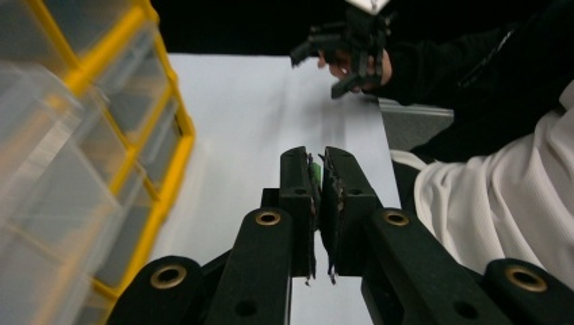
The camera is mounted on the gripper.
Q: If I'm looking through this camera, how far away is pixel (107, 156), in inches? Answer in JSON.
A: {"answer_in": 10.8}
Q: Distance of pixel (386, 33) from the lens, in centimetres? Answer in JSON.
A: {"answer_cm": 39.9}
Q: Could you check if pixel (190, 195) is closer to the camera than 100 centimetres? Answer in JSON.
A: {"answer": true}
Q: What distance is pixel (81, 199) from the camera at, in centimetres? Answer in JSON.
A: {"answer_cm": 24.4}
